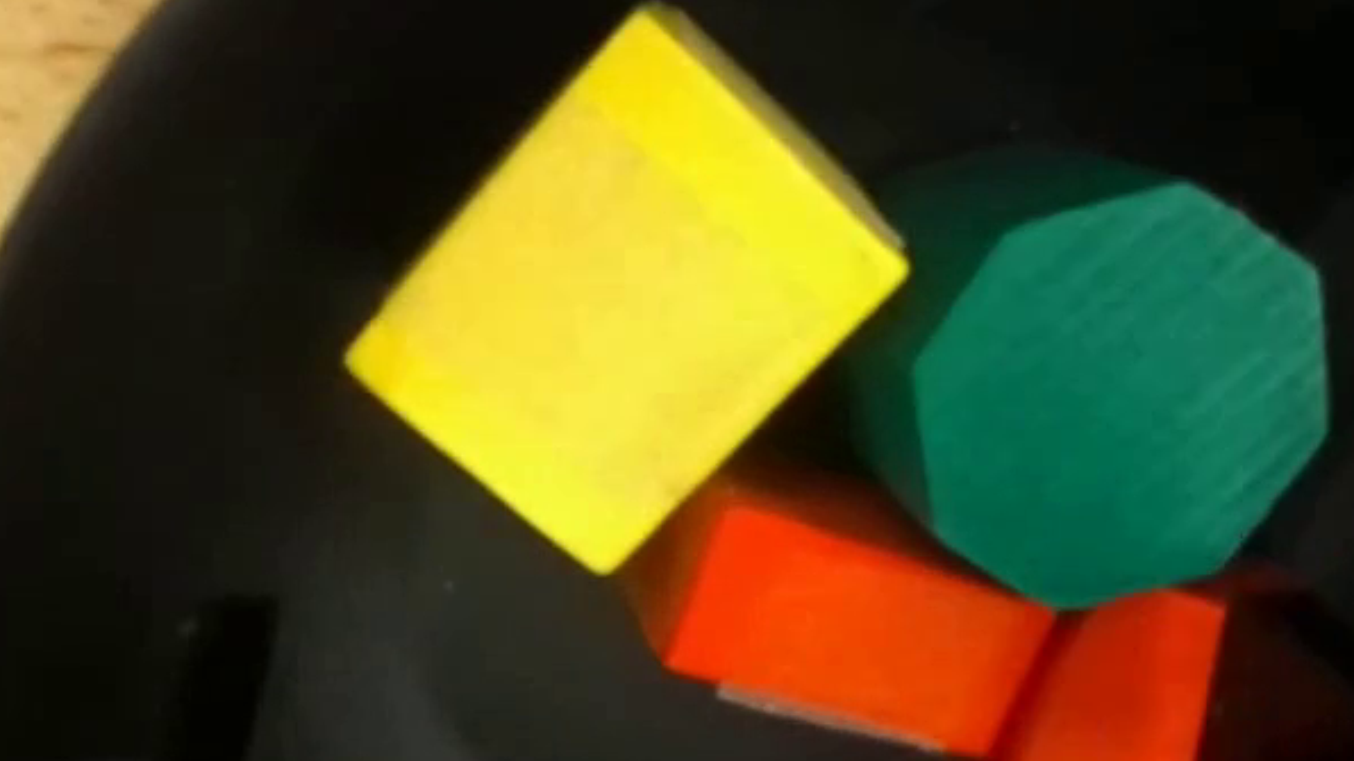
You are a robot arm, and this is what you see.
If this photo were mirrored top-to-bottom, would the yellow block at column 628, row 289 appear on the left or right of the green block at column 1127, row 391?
left
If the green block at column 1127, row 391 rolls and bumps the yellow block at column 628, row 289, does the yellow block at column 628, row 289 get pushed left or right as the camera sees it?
left
